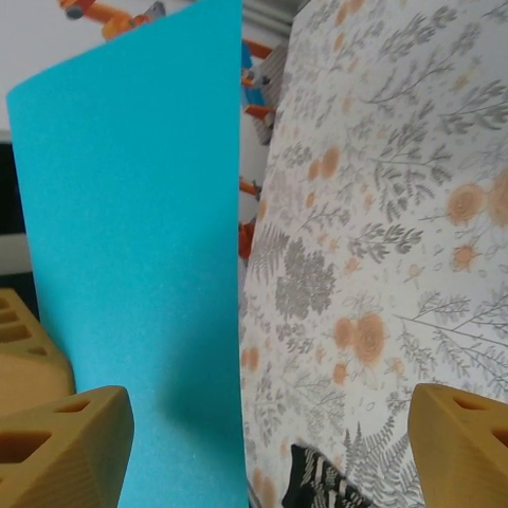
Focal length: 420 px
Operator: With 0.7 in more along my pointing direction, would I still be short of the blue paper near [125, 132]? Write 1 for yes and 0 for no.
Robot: 1
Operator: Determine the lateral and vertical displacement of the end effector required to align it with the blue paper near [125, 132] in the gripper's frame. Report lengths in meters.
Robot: It's 0.037 m to the left and 0.053 m up in the gripper's frame.
